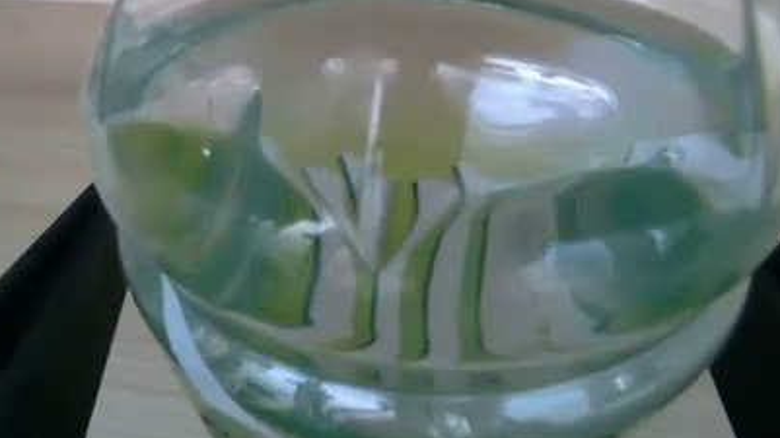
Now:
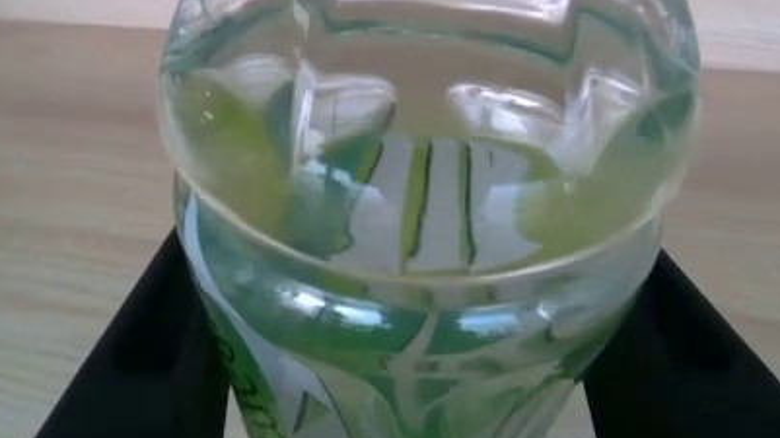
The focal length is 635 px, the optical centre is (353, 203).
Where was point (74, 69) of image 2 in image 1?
[53, 45]
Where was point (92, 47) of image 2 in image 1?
[71, 24]
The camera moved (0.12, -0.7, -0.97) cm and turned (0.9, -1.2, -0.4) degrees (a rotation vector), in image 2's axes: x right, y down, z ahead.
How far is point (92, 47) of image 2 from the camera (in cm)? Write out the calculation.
In image 1: (71, 24)
Lens distortion: small
With the camera's turn undone = (71, 24) rotated by (-0.9, 1.2, 0.4) degrees = (89, 34)
Shift in y = 34 − 47 = -13 px
Pixels from centre = 34 − 203 = -169 px
Depth = (focal length × move down − pixels from centre × move ahead) / shift = (635 × (-0.7) − (-169) × (-0.97)) / (-13) = (-444.5 − 163.93) / (-13) = -608.43 / (-13) = 46.8 cm
